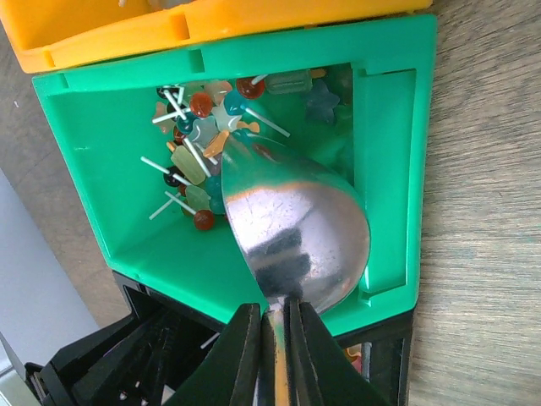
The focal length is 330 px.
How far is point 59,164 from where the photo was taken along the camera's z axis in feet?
1.316

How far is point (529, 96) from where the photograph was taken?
0.389 ft

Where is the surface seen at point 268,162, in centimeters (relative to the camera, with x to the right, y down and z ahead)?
(0.0, -1.3, 10.8)

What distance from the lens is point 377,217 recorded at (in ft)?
0.378

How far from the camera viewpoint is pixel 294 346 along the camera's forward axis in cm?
7.3

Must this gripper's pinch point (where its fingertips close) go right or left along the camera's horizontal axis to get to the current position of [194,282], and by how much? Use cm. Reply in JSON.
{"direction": "left", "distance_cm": 4.2}

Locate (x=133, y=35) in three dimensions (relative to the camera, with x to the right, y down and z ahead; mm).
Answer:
(-44, -54, 106)

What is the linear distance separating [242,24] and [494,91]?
0.100 meters

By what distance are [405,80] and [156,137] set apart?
0.542 ft

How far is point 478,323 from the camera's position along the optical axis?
6.66 inches

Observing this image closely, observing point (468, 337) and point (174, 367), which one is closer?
point (468, 337)

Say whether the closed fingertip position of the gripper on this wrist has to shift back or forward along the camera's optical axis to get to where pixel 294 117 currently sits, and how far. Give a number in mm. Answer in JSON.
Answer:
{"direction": "forward", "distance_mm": 69}

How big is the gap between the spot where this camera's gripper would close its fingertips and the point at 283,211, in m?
0.032

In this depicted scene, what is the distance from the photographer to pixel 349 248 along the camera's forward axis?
0.101m

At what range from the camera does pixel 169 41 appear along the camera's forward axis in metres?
0.099

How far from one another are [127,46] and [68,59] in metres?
0.046

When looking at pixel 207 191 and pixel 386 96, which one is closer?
pixel 386 96

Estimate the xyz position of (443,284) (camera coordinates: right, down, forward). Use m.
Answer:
(0.091, 0.043, 0.171)

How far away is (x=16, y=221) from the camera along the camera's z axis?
0.585 m

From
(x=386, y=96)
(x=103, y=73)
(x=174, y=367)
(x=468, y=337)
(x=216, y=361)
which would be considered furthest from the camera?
(x=174, y=367)

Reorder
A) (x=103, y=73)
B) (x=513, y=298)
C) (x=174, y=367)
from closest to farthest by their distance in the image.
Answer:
(x=103, y=73) < (x=513, y=298) < (x=174, y=367)

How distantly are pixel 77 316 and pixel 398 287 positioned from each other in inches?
27.26

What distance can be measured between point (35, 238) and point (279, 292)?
669 millimetres

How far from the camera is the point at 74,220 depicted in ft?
1.495

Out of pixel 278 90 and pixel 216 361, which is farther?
pixel 278 90

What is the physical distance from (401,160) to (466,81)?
0.051 meters

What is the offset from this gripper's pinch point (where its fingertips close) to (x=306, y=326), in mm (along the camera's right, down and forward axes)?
(7, -6, -20)
